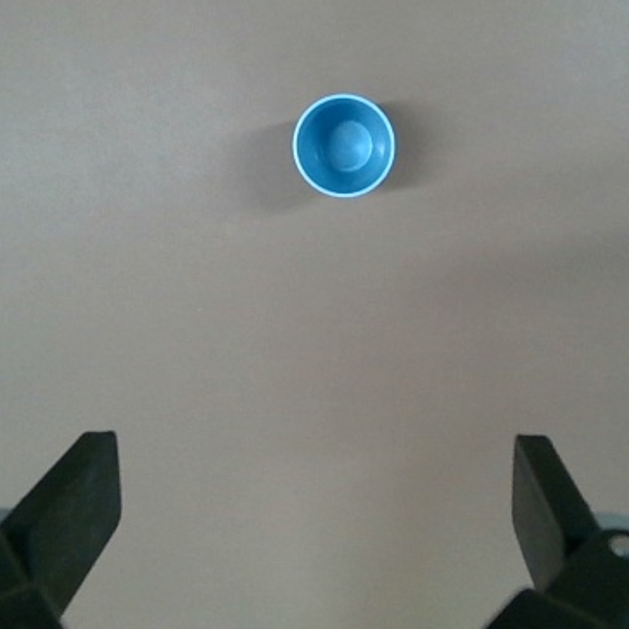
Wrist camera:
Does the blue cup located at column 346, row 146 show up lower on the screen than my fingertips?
no

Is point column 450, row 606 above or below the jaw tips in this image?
below

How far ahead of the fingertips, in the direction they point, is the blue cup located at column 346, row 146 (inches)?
17.0 in

